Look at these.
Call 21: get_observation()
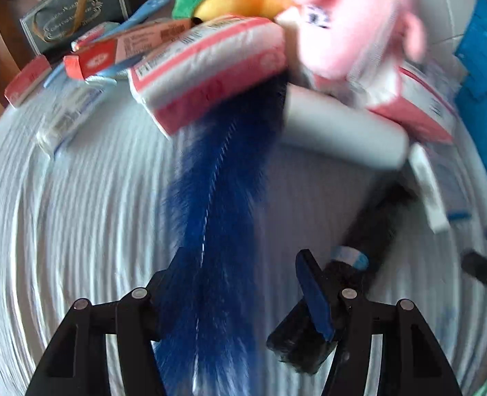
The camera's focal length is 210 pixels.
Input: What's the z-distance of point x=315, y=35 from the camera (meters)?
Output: 0.096
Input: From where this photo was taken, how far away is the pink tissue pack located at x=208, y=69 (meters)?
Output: 0.132
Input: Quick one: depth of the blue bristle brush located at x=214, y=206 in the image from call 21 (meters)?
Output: 0.147
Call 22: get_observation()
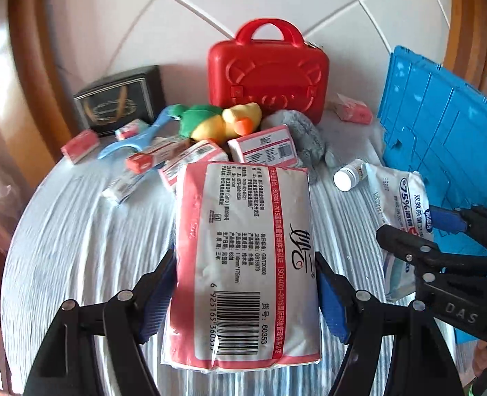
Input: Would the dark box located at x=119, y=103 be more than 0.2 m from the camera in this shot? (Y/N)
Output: Y
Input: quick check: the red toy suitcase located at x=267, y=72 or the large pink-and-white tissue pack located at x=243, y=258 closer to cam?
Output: large pink-and-white tissue pack
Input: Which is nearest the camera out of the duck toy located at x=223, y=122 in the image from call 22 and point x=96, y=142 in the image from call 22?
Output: duck toy located at x=223, y=122 in the image from call 22
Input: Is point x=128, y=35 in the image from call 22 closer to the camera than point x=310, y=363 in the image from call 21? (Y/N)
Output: N
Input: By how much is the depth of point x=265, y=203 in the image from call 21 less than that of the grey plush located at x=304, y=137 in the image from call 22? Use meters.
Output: 0.254
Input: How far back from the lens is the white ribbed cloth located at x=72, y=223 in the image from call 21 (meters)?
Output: 0.139
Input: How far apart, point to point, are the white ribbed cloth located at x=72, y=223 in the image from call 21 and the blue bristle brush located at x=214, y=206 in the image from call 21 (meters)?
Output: 0.131
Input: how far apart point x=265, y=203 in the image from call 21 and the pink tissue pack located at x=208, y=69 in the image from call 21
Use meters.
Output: 0.108
